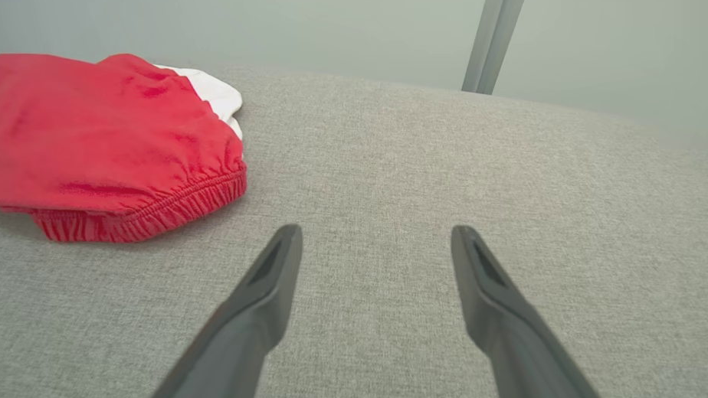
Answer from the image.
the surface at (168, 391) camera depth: 60 millimetres
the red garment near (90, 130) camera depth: 211 millimetres
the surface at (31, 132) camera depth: 209 millimetres
